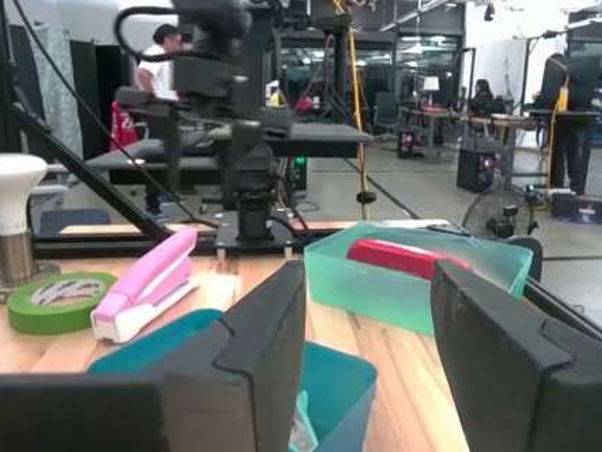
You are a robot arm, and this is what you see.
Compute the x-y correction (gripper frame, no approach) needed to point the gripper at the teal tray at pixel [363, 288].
2.9 cm to the right, then 23.5 cm down
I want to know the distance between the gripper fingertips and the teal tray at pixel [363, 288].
Around 44.5 cm
